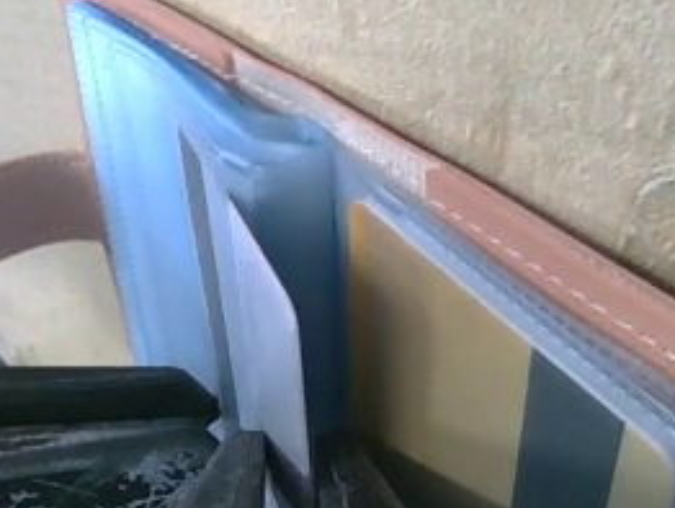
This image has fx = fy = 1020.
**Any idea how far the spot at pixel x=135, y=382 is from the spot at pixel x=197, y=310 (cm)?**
1.7 centimetres

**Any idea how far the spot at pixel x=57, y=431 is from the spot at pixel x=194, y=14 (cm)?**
6.9 centimetres

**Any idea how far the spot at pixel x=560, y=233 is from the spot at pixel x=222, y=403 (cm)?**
9.0 centimetres

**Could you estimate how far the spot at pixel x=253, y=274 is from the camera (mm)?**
136 millimetres

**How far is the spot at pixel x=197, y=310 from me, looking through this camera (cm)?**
17.2 centimetres

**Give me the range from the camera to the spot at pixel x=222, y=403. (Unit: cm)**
17.6 centimetres

